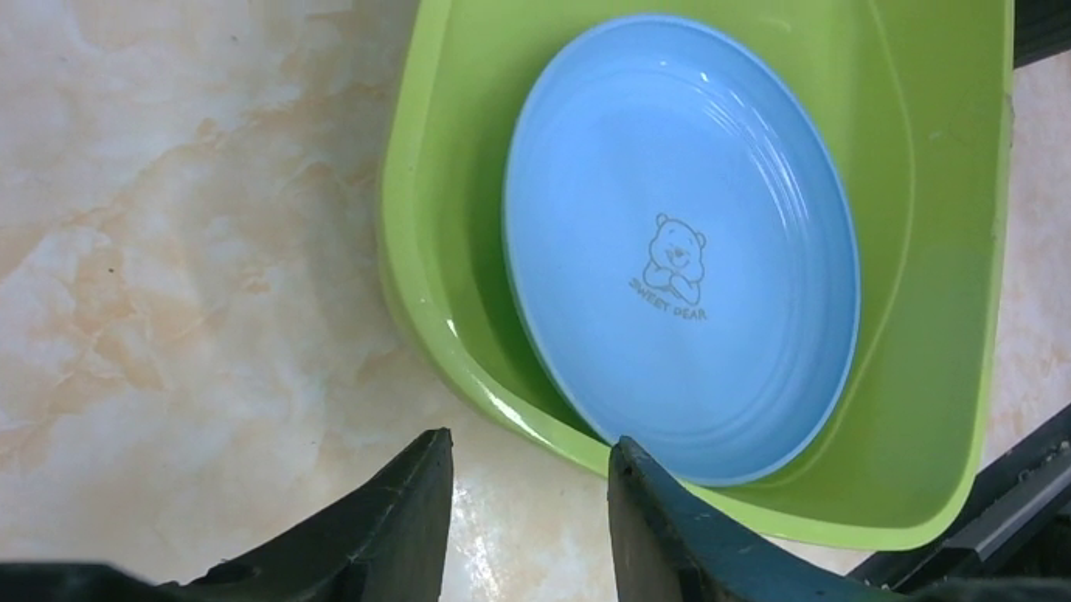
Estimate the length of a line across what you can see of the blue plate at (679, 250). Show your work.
Real size: about 19.6 cm
Edges: (576, 39), (787, 461)
Size in the image = sqrt((787 - 576)^2 + (461 - 39)^2) = 472 px
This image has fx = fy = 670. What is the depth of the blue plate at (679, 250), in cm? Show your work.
Distance = focal length * real size / size in the image = 670 * 19.6 / 472 = 27.8 cm
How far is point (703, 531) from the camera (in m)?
0.091
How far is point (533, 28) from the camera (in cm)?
28.4
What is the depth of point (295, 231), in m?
0.227
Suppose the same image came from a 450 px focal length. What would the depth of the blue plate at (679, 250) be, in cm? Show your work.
Distance = focal length * real size / size in the image = 450 * 19.6 / 472 = 18.7 cm
